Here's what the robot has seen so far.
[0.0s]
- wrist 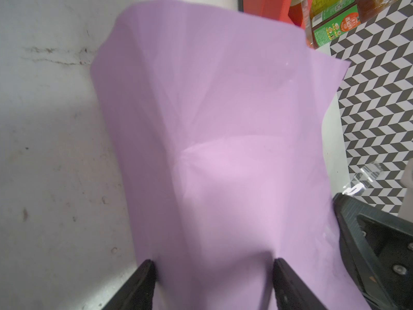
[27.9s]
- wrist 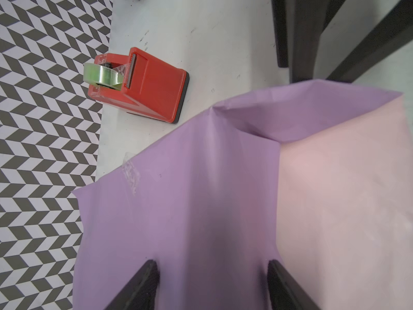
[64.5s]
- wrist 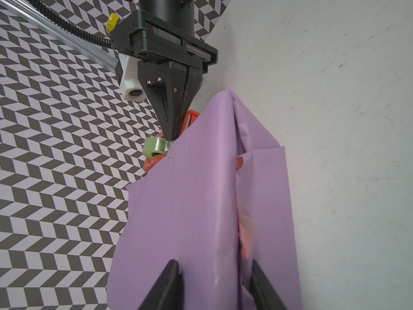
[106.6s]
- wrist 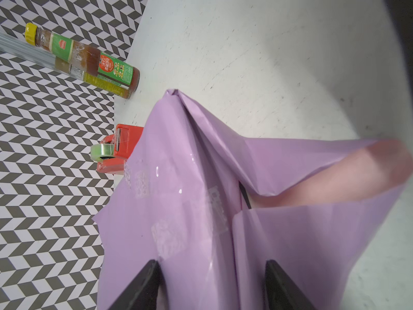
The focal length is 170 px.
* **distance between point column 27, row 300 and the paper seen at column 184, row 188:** 20 inches
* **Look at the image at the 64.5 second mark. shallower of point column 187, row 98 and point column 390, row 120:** Point column 390, row 120
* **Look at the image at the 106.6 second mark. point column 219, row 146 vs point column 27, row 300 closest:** Point column 219, row 146
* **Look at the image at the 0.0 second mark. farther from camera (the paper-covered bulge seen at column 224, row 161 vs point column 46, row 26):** Point column 46, row 26
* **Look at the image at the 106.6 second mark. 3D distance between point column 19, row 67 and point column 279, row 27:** 28 inches
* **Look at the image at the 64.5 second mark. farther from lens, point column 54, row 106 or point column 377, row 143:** Point column 54, row 106
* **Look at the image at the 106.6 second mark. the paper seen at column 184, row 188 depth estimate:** 3 inches
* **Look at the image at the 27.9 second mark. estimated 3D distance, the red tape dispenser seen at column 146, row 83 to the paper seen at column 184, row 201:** 6 inches
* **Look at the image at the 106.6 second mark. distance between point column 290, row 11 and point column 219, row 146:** 5 inches
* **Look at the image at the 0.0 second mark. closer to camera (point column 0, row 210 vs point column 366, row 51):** Point column 0, row 210
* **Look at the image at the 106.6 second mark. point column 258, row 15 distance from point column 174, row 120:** 5 inches
